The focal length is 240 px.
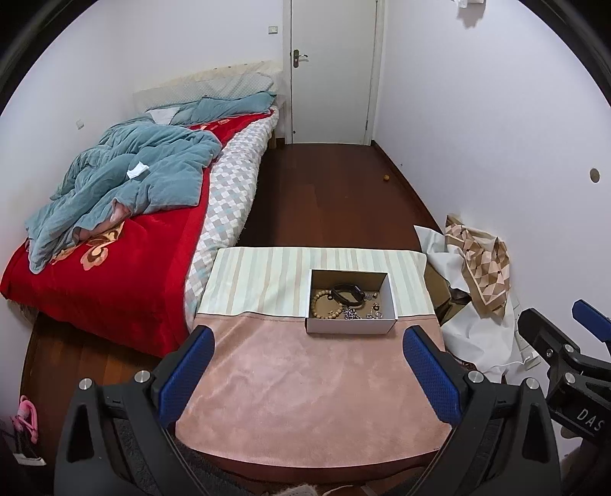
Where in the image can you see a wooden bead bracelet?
[322, 304]

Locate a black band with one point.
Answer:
(347, 295)

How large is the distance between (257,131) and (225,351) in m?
1.310

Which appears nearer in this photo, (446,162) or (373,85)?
(446,162)

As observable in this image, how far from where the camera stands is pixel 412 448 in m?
0.303

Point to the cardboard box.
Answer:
[351, 322]

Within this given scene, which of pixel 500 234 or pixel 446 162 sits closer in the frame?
pixel 500 234

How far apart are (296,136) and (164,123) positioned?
4.439 ft

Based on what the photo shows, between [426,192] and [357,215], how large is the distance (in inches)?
20.69

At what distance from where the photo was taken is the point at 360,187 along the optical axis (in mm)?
1703

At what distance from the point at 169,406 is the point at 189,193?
0.765 meters

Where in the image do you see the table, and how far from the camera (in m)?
(306, 381), 0.411 m

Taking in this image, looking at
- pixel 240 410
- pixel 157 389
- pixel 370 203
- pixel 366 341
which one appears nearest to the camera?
pixel 157 389

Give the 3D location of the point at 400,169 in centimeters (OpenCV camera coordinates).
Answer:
(77.8, -75.8, 176.9)

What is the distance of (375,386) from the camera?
0.401 m

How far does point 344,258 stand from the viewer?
2.050ft

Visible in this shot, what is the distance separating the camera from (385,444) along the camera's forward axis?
31.7cm

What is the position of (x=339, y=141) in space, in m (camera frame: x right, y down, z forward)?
(0.340, -1.270, 2.291)

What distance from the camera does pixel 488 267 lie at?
74.9 cm

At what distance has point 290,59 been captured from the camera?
5.140 ft

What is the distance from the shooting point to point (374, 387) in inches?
15.76
